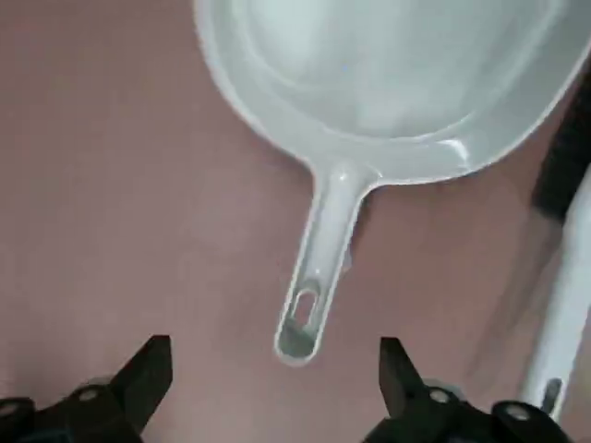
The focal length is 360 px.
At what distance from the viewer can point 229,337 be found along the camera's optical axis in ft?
1.204

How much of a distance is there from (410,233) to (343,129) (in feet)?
0.342

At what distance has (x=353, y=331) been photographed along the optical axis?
1.141 feet

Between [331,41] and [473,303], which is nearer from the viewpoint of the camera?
[331,41]

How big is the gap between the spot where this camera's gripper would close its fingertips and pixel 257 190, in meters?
0.166

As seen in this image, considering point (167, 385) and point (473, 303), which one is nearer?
point (167, 385)

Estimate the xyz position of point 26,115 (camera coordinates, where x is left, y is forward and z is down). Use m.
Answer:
(0.222, 0.291, -0.091)

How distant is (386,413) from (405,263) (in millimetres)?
187

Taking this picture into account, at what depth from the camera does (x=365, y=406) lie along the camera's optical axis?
388mm

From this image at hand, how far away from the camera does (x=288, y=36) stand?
24.4 centimetres

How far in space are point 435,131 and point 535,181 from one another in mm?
90

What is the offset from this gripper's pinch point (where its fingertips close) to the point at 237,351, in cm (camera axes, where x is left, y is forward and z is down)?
(5.4, 21.7, 8.0)

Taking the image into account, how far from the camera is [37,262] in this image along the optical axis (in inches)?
13.88

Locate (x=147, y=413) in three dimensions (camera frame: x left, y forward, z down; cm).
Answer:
(5.0, 11.9, 6.3)

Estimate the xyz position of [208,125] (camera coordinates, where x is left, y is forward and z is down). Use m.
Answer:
(0.070, 0.280, -0.080)

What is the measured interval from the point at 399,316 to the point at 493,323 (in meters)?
0.086

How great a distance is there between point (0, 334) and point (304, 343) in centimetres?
36.7

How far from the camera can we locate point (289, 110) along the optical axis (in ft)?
0.857

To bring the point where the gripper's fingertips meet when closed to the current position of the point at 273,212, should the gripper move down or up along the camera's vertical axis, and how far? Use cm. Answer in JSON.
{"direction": "up", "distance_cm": 6.2}

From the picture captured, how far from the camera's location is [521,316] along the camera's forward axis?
322 mm

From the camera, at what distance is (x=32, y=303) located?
37.6 cm

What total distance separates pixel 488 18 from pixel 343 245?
0.567ft

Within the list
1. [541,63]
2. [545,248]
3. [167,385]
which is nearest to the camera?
[167,385]

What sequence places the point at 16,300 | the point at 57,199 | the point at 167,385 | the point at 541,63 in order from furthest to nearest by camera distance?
1. the point at 16,300
2. the point at 57,199
3. the point at 541,63
4. the point at 167,385

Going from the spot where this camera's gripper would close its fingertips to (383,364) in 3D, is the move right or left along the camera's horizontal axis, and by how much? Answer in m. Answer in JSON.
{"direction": "right", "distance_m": 0.040}

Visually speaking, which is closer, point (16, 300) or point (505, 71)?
point (505, 71)

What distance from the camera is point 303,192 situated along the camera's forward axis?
29.5cm
